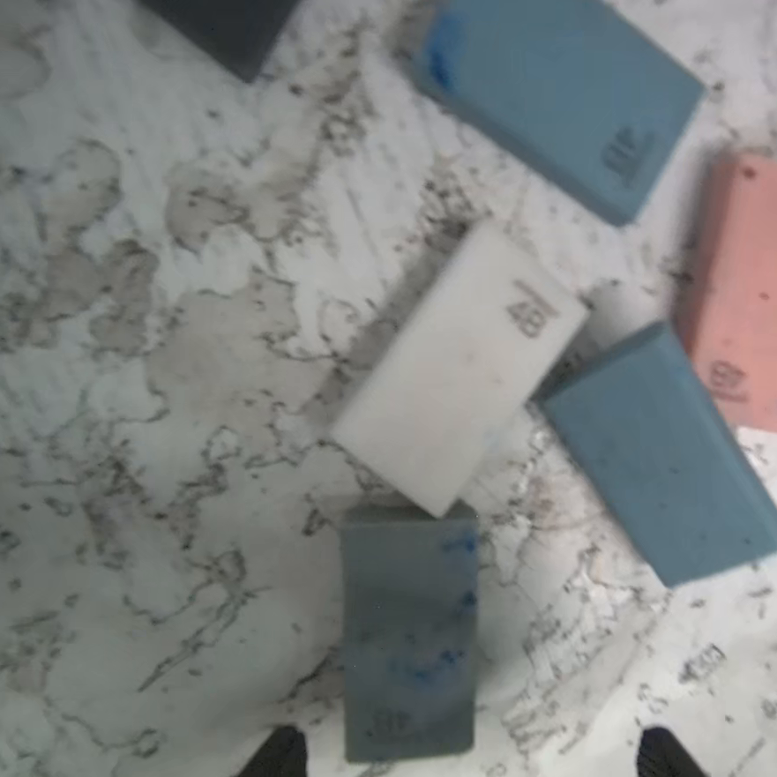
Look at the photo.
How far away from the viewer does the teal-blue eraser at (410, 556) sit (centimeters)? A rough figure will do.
Close to 10 centimetres.
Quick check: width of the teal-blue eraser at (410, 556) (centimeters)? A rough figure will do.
I'd estimate 2 centimetres.
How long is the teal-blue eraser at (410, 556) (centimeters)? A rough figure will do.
It measures roughly 4 centimetres.
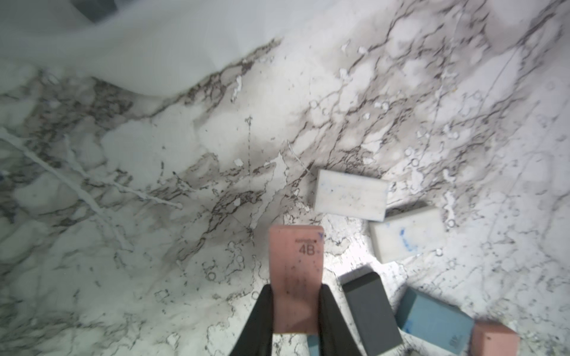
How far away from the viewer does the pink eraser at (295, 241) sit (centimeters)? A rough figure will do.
Close to 8 centimetres.
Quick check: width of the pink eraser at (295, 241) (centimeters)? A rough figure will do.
I'd estimate 2 centimetres.
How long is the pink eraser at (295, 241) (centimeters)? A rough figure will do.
It measures roughly 4 centimetres.
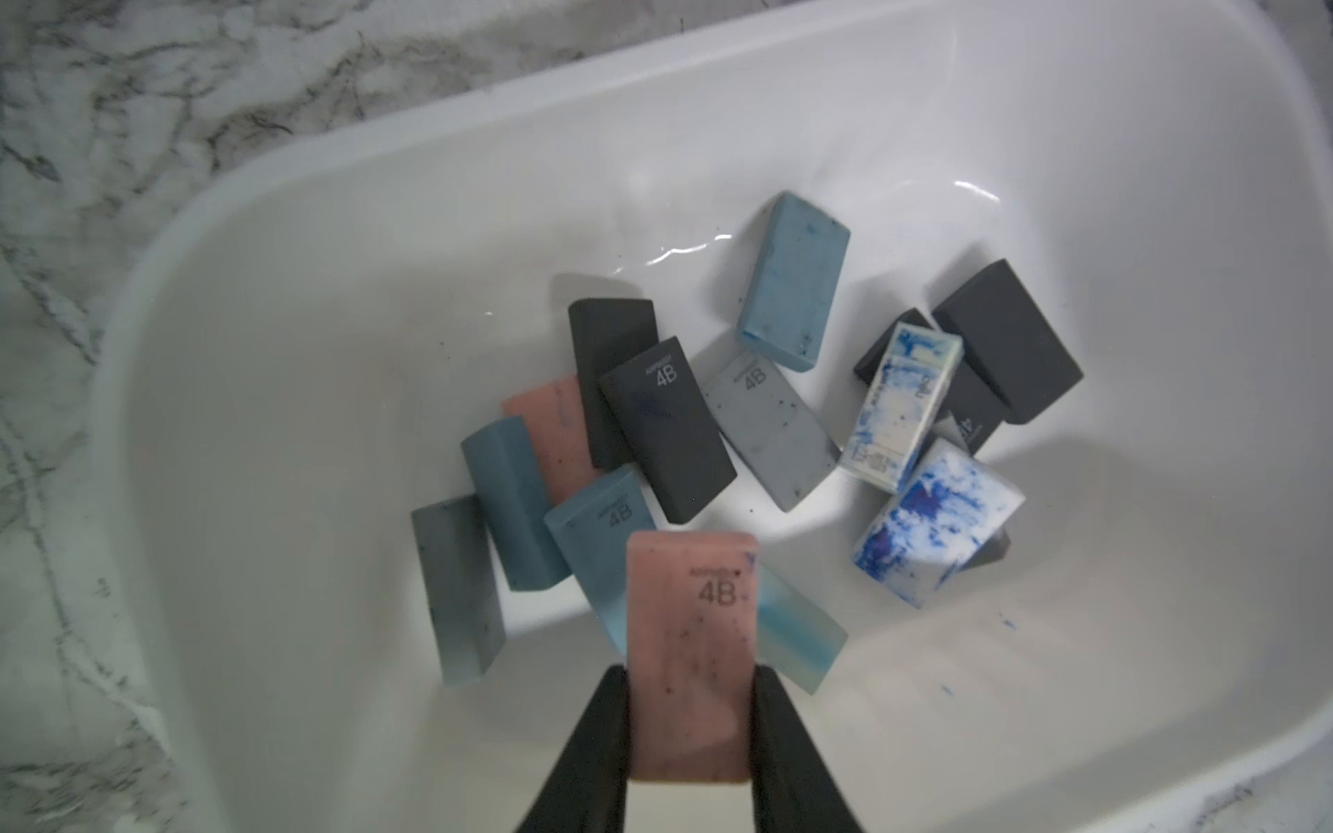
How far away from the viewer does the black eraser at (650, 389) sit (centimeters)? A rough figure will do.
Close to 12 centimetres.
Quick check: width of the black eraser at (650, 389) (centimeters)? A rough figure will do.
I'd estimate 2 centimetres.
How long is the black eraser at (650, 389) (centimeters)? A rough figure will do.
It measures roughly 4 centimetres.
